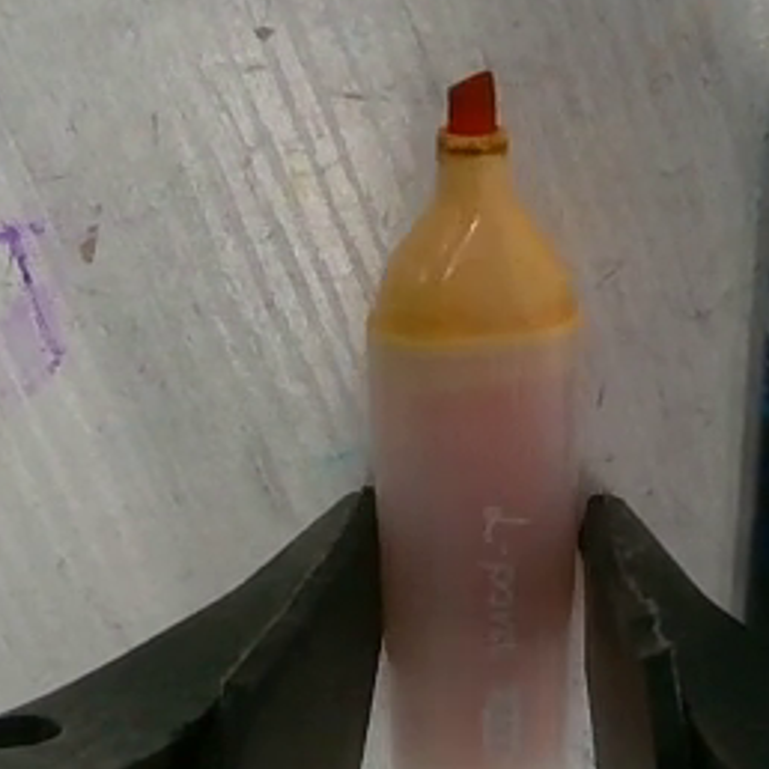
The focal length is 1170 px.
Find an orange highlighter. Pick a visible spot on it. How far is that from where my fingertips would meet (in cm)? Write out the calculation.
Where the fingertips would meet: at (481, 523), depth: about 14.9 cm
Orange highlighter: at (475, 329), depth: about 12.4 cm
Forward = object depth - fingertip depth = 12.4 - 14.9 = -2.5 cm
Right of the fingertips: about 0.0 cm
Down from the fingertips: about -2.3 cm
Distance = sqrt(forward^2 + right^2 + down^2) = sqrt((-2.5)^2 + 0.0^2 + (-2.3)^2) = 3.4 cm
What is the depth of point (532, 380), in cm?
12.8
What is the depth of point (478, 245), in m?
0.124
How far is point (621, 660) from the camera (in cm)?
10.0
